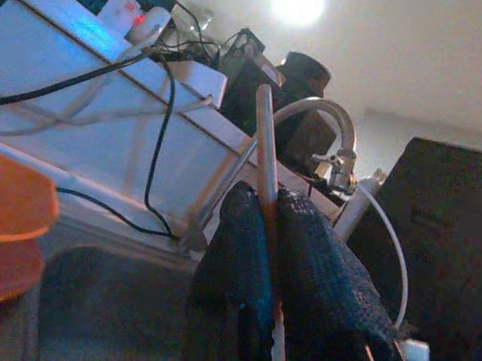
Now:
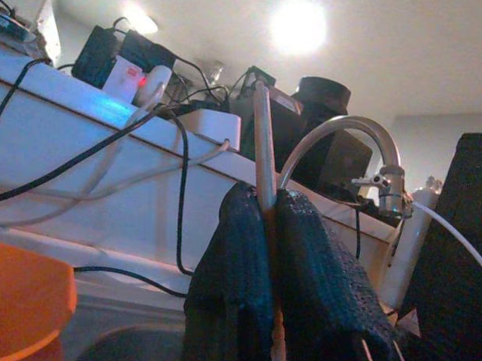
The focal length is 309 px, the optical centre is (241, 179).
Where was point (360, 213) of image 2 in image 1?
[313, 188]
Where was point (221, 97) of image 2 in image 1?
[212, 53]
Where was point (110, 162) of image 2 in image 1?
[95, 92]
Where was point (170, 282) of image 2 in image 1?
[133, 216]
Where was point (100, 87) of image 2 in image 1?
[95, 14]
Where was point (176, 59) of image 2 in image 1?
[176, 3]
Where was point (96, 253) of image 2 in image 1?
[67, 176]
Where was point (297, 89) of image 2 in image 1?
[283, 62]
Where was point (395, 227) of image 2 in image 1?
[338, 206]
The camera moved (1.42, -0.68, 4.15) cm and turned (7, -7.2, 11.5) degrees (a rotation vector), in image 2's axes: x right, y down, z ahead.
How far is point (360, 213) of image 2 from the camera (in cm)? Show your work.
In image 1: (313, 188)
Lens distortion: small
With the camera's turn undone = (313, 188) rotated by (-7, 7.2, -11.5) degrees = (360, 208)
Parallax in y = 208 − 213 = -5 px, too small to triangulate
Estimated depth ≈ 61.2 cm
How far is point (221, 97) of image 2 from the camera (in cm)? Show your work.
In image 1: (212, 53)
Lens distortion: small
With the camera's turn undone = (212, 53) rotated by (-7, 7.2, -11.5) degrees = (231, 100)
Parallax in x = 231 − 221 = 10 px
Pixels from centre = 231 − 241 = -10 px
Depth = (focal length × move right − pixels from centre × move ahead) / parallax = (309 × 1.42 − (-10) × 4.15) / 10 = (438.78 − (-41.5)) / 10 = 480.28 / 10 = 48.0 cm
